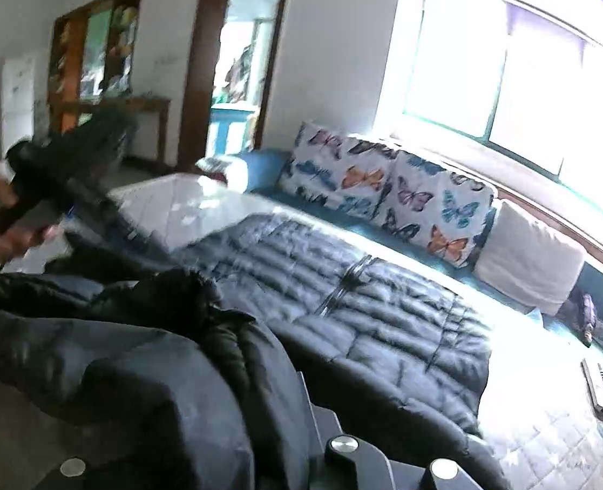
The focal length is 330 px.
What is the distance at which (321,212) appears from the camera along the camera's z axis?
1746 mm

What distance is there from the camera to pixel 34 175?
176mm

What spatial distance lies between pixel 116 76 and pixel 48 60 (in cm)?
125.3

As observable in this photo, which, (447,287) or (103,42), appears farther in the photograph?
(103,42)

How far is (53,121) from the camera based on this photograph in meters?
2.682

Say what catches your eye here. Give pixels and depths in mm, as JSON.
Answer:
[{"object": "coat", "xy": [391, 307], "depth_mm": 377}]

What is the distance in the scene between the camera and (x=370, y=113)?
6.246 feet

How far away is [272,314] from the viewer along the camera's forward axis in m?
0.320

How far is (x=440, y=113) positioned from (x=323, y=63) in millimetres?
1055

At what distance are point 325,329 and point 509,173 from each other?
2460 millimetres

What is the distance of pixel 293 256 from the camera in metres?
0.442

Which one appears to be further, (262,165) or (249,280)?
(262,165)

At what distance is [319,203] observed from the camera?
6.056 ft

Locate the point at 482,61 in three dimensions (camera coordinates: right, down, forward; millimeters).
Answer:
(1457, -1462, 2025)

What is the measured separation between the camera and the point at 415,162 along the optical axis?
1695 millimetres

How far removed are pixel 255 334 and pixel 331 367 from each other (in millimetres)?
126

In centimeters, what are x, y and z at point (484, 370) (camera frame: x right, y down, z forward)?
(19.5, 12.1, 28.9)

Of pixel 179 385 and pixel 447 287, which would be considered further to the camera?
pixel 447 287
